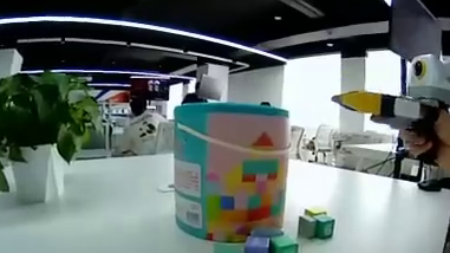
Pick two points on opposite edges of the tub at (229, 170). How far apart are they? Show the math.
Actual size ≈ 17.5 cm
Opposite edges: (174, 170), (287, 173)
Apparent size = sqrt((287 - 174)^2 + (173 - 170)^2) = 113 px
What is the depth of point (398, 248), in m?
0.33
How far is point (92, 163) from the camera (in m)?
0.88
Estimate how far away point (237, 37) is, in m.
4.95
